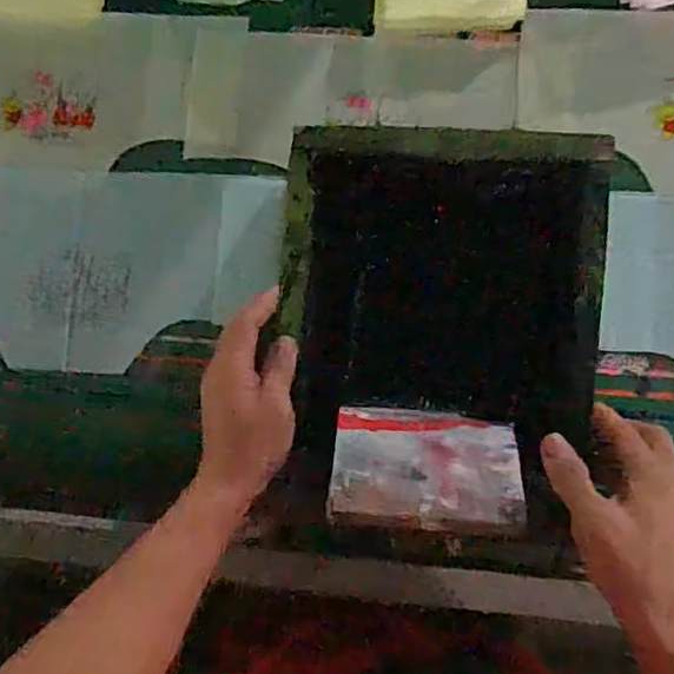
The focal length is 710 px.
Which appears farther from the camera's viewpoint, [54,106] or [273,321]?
[54,106]

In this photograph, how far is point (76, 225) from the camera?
1.901ft

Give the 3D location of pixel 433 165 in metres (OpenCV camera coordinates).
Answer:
(0.070, -0.128, 0.535)

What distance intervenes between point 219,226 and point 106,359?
0.140 m

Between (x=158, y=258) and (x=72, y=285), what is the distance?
0.074 meters

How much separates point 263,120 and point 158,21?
12.6 centimetres

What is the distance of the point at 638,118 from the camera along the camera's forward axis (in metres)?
0.561

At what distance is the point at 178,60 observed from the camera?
1.928 feet

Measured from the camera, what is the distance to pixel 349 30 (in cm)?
58.2

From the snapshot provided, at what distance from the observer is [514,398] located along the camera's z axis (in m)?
0.518

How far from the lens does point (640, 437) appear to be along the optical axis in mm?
469

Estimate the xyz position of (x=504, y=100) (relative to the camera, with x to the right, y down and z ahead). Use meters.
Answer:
(0.131, -0.187, 0.570)

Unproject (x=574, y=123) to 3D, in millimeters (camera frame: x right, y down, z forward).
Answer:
(184, -167, 566)

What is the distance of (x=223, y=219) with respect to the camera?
57.1 cm

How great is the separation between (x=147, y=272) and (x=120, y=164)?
0.095 metres

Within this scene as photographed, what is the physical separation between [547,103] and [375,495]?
1.103ft

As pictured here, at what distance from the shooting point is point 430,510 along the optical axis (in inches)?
18.10

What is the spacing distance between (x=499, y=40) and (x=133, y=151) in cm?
31.0

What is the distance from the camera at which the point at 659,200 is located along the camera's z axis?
21.81 inches
